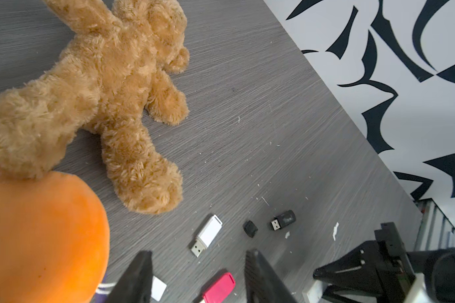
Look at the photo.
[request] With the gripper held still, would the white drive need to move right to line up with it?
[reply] no
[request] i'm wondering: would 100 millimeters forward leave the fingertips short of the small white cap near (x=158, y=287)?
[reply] no
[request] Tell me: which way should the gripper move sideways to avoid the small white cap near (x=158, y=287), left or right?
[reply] right
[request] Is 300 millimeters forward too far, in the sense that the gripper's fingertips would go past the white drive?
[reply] yes
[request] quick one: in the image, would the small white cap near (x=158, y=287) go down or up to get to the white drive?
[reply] up
